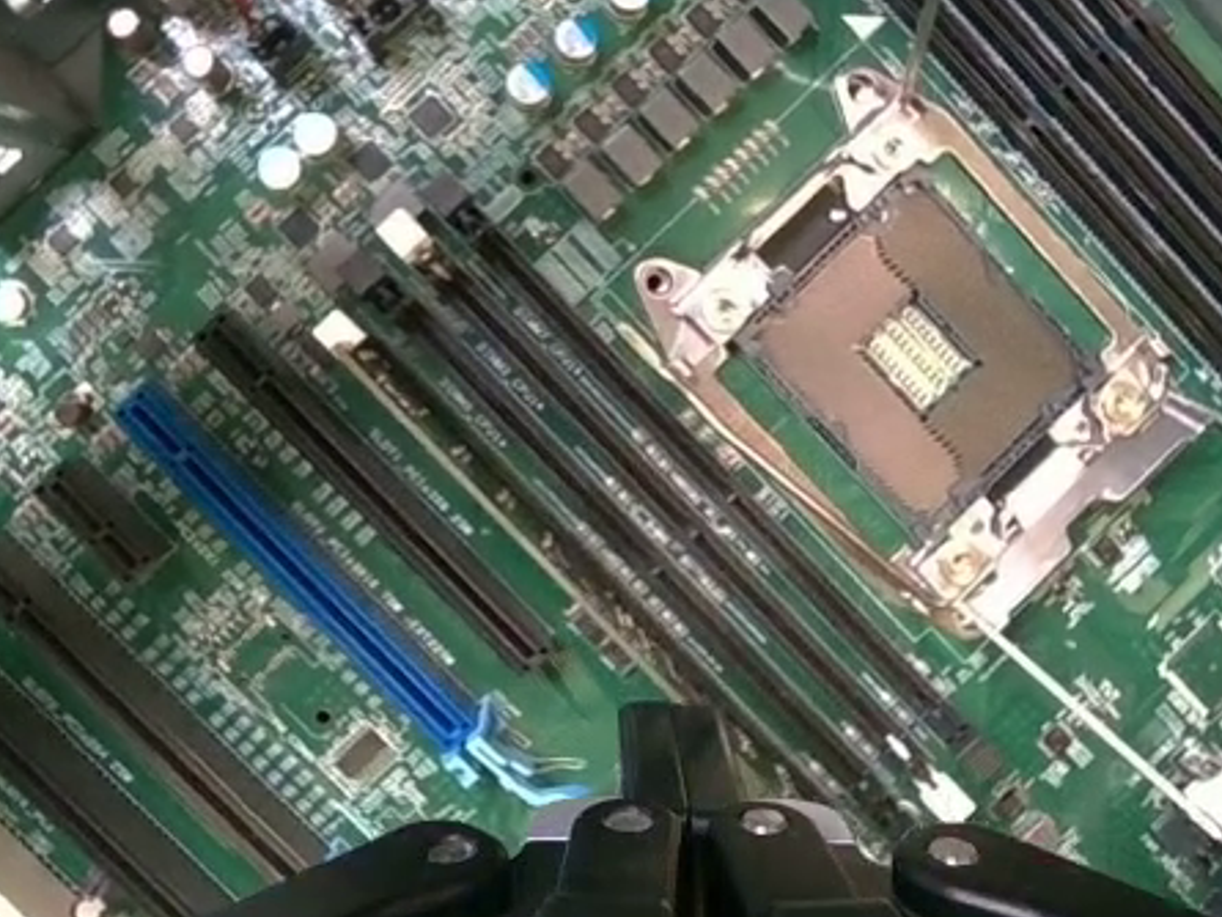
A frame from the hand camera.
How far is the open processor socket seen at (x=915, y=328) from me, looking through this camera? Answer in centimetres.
22.0cm.
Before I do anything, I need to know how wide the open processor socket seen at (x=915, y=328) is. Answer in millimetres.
85mm.
